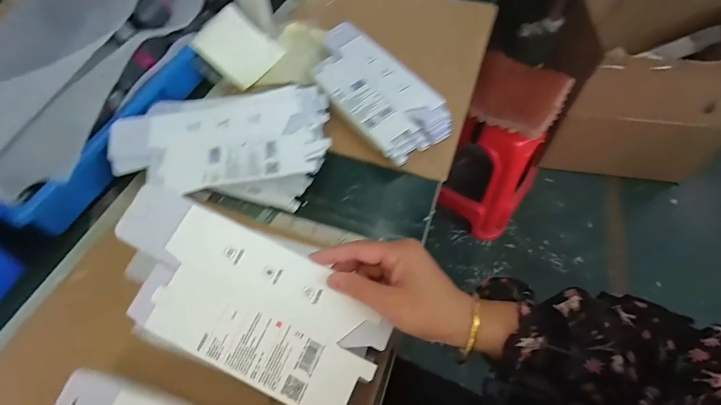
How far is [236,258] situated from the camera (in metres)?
0.350

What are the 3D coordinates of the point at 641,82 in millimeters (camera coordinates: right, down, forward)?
(958, -409, 1271)

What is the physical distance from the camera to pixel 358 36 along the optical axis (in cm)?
64.4

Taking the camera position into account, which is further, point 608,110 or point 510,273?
point 608,110

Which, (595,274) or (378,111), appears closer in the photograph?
(378,111)

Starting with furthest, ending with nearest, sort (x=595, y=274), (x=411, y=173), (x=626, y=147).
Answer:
1. (x=626, y=147)
2. (x=595, y=274)
3. (x=411, y=173)

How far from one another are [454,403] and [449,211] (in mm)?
842

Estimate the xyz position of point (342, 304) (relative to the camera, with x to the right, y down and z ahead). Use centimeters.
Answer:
(-1.7, 9.5, 34.1)

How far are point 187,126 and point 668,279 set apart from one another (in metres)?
1.519

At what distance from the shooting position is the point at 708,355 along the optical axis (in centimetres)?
28.4

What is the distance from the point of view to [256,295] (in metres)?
0.341

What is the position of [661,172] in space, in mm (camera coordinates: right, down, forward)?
(1194, -119, 1475)

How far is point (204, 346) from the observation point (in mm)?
326

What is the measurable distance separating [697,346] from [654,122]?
4.502 ft

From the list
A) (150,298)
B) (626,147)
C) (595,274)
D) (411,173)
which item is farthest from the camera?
(626,147)

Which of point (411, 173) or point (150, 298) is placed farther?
point (411, 173)

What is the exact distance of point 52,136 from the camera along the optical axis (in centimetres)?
49.6

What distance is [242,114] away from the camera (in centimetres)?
52.2

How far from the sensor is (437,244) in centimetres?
131.0

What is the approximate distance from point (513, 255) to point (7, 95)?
1310mm

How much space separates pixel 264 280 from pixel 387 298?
0.117m

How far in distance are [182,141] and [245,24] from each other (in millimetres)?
312

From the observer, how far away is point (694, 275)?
122.8 centimetres
